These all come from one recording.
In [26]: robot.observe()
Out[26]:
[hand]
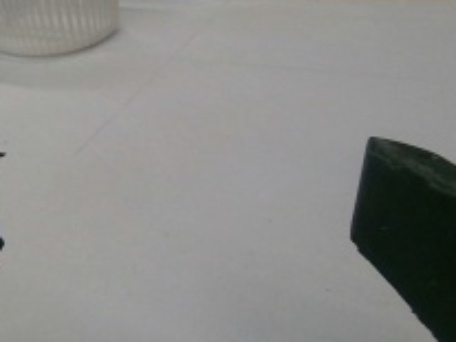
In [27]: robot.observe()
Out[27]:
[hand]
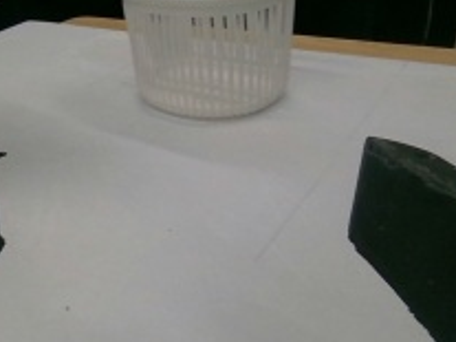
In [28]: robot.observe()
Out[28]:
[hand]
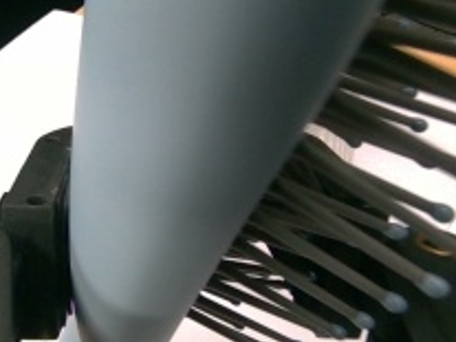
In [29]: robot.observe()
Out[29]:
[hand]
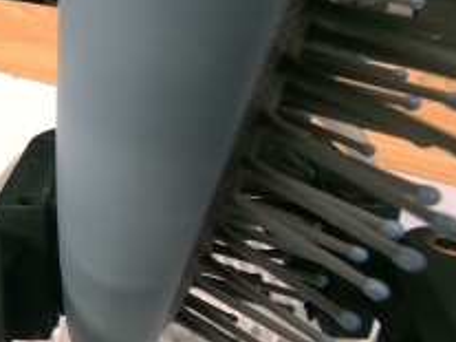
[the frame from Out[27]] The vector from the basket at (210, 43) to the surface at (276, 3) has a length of 50 mm.
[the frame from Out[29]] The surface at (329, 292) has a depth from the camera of 81 mm.
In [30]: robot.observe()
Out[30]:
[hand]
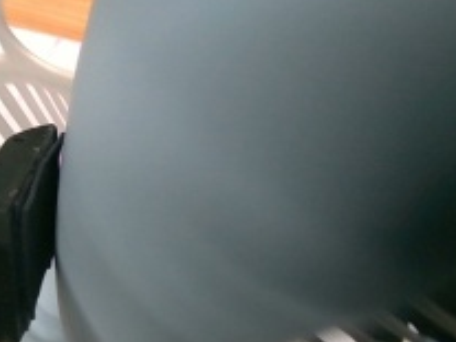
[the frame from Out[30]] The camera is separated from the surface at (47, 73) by 152 mm.
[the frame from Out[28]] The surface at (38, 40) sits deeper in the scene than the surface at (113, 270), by 484 mm.
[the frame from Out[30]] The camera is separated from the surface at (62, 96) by 158 mm.
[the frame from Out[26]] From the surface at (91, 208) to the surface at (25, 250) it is 37 mm.
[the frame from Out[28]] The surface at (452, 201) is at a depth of 327 mm.
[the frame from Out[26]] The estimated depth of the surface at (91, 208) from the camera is 223 mm.
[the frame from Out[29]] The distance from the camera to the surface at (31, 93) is 306 mm.
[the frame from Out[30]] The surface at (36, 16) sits 318 mm from the camera.
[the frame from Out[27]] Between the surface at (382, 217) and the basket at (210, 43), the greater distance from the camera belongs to the basket at (210, 43).
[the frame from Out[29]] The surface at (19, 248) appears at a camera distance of 74 mm.
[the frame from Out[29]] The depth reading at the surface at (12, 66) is 352 mm.
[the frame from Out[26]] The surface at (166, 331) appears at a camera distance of 170 mm.
